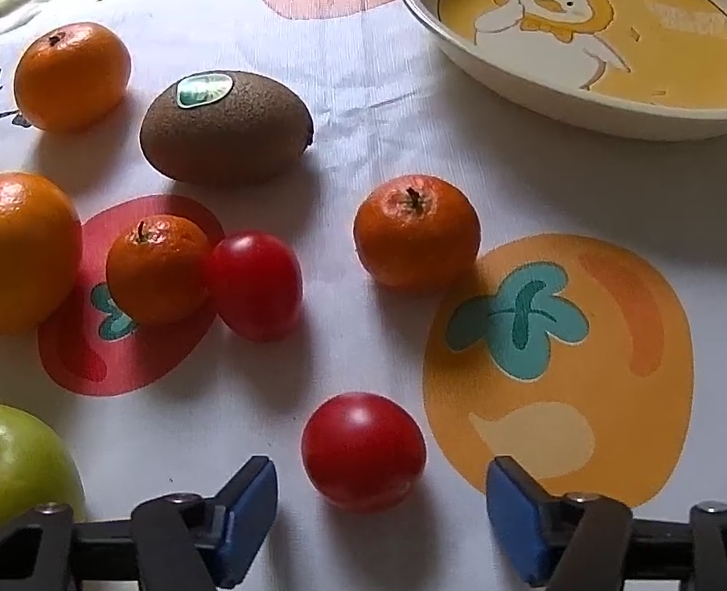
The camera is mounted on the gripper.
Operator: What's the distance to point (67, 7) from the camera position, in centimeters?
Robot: 69.4 centimeters or so.
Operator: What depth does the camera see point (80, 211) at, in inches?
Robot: Its depth is about 9.0 inches.
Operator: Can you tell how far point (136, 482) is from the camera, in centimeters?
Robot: Approximately 16.8 centimeters.
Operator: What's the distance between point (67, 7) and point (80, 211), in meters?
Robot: 0.663 meters or so.
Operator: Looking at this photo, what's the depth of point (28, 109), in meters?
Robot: About 0.235 meters from the camera.
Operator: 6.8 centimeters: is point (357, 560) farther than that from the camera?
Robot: yes
